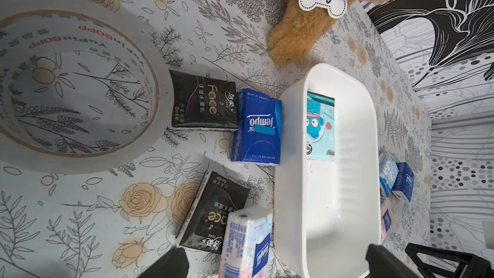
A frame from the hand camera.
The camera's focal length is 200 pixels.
In the wrist camera image, pointing straight at the pink-white packet at pixel (247, 257) requires the gripper to move down.
From the end effector fingertips to the tape roll at pixel (67, 81) it is 18.5 cm.
In the end effector's frame, the dark blue packet at pixel (257, 125)'s up/down displacement from the approach line is 1.0 cm up.
With respect to the fingers, the pink-white packet at pixel (247, 257) is located on the left.
Aligning the TCP with the teal pocket-tissue packet at pixel (320, 129) requires a shift to the right.
